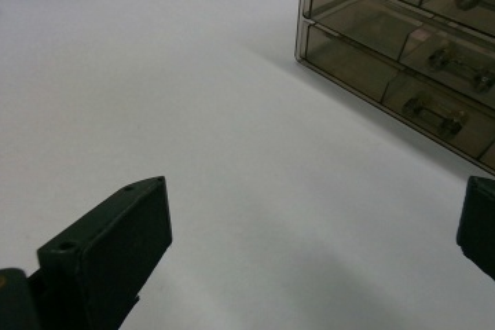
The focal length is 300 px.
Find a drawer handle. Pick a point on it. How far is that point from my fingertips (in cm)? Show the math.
Where the fingertips would meet: at (309, 182), depth ≈ 11.2 cm
Drawer handle: at (444, 59), depth ≈ 16.0 cm
Forward = object depth − fingertip depth = 16.0 − 11.2 = 4.8 cm
Right of the fingertips ≈ 7.7 cm
Down from the fingertips ≈ -6.3 cm
Straight-line distance = √(forward² + right² + down²) = √(4.8² + 7.7² + (-6.3)²) = 11.0 cm
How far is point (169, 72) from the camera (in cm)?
23.2
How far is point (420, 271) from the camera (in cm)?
14.5
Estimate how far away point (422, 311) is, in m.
0.134
